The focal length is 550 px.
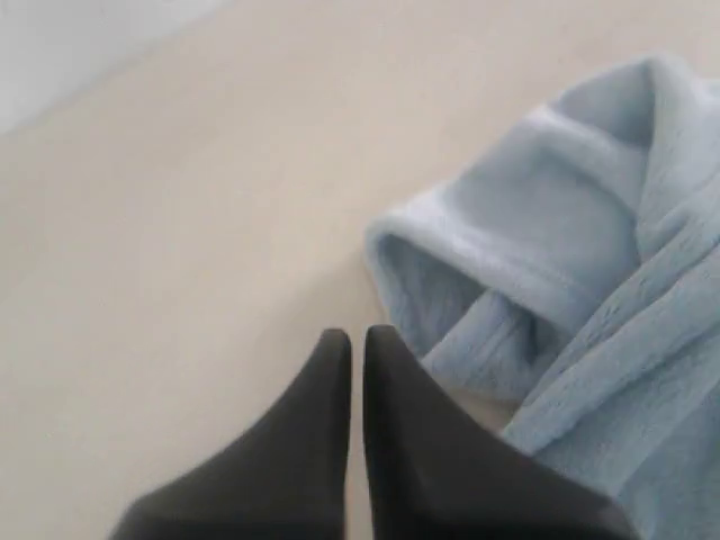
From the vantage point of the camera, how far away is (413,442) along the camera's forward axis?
7.1cm

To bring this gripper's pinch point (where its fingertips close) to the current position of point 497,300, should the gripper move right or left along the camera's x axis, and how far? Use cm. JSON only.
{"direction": "right", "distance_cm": 7.0}

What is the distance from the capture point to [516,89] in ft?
1.321

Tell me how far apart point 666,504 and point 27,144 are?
0.469 metres

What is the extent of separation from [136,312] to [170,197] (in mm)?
86

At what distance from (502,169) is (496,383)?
129 mm

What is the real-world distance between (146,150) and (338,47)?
16.8 centimetres

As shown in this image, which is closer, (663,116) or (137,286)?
(663,116)

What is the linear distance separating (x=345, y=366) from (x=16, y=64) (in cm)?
40.2

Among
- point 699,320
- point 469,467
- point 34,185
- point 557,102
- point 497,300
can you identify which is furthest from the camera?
point 34,185

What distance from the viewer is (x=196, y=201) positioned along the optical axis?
14.98 inches

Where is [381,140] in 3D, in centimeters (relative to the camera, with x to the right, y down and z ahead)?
(1.7, -7.4, 39.2)

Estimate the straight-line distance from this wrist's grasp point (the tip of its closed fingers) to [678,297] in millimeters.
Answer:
175

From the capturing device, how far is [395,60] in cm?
43.0

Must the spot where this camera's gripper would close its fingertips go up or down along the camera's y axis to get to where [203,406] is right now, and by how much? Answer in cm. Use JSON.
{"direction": "down", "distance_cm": 5.8}

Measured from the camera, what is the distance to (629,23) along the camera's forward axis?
42.6cm

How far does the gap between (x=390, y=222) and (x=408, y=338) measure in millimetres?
65

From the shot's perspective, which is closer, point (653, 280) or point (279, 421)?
point (279, 421)

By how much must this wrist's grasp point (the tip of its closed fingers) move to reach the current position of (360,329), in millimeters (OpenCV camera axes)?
(0, 17, 200)

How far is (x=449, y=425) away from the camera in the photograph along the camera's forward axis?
7.7 cm

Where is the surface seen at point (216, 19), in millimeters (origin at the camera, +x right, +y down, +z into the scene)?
(-119, -190, 472)

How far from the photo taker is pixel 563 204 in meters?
0.307

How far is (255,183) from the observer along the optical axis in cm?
38.3

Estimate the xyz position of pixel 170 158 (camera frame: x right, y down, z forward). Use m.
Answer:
(-0.136, -0.063, 0.403)

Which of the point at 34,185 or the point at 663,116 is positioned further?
the point at 34,185

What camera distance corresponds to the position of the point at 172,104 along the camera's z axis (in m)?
0.430

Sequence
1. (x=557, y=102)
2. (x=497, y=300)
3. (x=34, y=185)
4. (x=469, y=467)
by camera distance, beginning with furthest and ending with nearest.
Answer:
(x=34, y=185) → (x=557, y=102) → (x=497, y=300) → (x=469, y=467)
